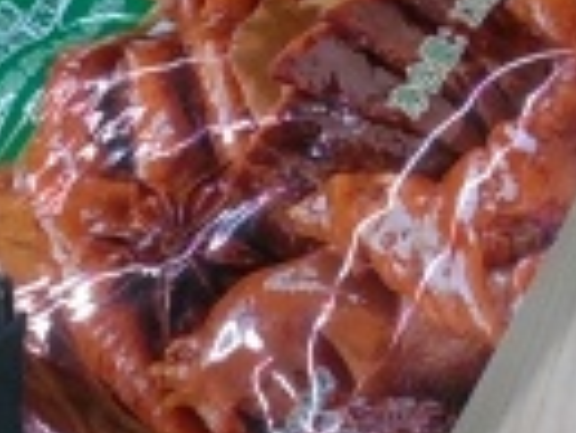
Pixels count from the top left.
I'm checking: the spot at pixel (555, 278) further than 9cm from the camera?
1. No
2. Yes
2.

